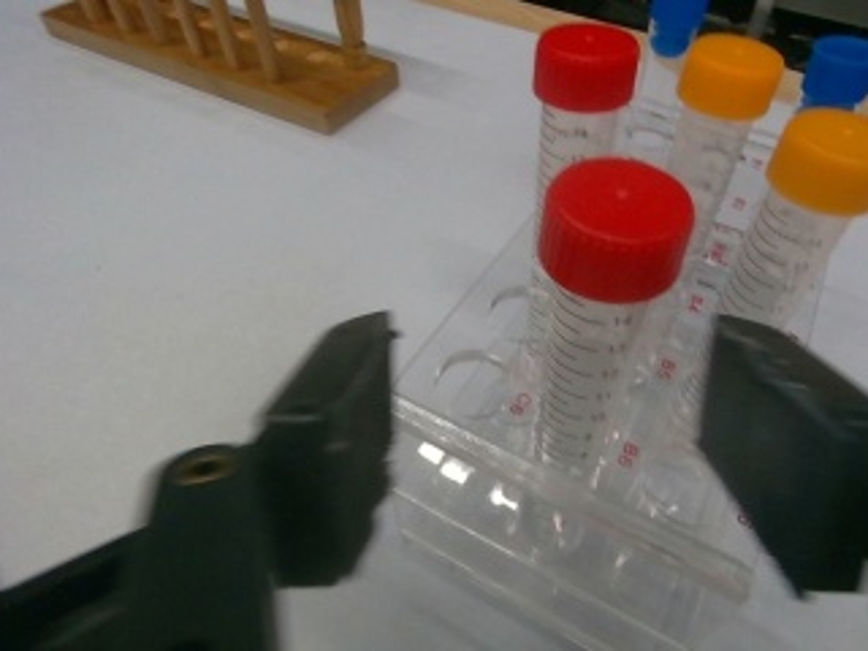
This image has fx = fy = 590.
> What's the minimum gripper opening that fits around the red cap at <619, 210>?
It's about 19 mm across.
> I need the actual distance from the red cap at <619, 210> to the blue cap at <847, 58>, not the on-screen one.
Roughly 100 mm in a straight line.
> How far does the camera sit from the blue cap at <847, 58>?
Roughly 136 mm.
